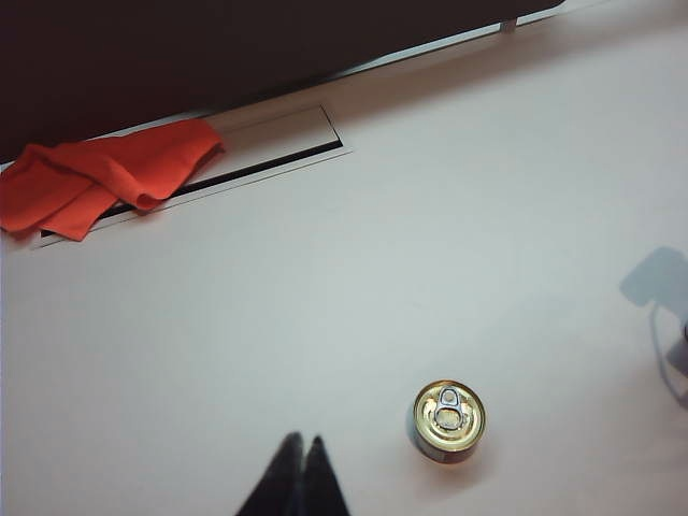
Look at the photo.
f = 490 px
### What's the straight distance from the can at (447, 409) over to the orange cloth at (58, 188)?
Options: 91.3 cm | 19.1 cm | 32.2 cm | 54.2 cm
54.2 cm

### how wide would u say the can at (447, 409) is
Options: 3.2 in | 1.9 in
1.9 in

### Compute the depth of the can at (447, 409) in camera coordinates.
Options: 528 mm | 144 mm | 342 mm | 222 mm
342 mm

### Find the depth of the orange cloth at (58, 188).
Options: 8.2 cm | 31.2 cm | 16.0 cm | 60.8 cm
60.8 cm

